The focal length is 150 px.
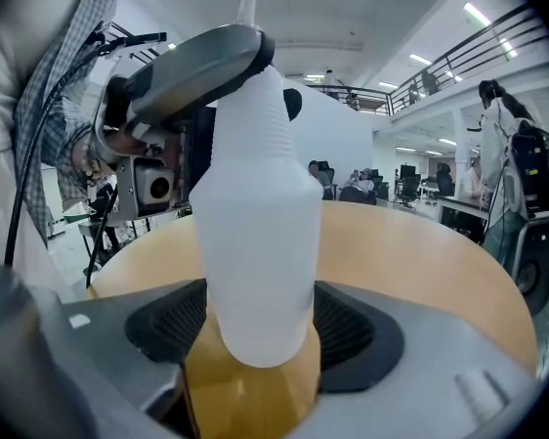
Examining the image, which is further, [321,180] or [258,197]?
[321,180]

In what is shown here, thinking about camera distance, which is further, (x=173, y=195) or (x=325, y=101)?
(x=325, y=101)

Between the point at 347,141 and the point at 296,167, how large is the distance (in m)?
2.620

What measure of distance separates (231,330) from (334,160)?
2480 millimetres

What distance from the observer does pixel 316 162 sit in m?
2.119

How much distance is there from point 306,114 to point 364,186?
1388mm

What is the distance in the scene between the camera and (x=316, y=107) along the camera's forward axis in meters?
1.938

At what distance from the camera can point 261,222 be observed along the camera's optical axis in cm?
6.1

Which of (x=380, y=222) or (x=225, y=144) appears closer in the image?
(x=225, y=144)

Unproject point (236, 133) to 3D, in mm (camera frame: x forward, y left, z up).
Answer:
(58, 16, 38)

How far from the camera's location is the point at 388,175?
3.443 meters

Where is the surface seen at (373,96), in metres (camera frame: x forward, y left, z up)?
(2.638, -2.535, 3.010)

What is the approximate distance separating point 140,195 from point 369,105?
4.617 meters

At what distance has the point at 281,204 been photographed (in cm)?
6.1

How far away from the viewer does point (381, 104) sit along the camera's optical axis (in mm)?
2731

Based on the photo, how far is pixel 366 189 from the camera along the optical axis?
194.0 centimetres

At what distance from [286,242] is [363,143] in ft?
9.181

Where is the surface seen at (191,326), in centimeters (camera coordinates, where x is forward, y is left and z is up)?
(6.7, 4.6, -6.2)

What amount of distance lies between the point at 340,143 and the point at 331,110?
0.549 meters

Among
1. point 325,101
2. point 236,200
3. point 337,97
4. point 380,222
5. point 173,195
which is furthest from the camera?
point 337,97

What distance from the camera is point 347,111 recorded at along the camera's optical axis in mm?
1969

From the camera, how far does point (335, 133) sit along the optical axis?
2.046m

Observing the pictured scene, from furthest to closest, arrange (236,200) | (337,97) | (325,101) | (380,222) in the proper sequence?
(337,97), (325,101), (380,222), (236,200)
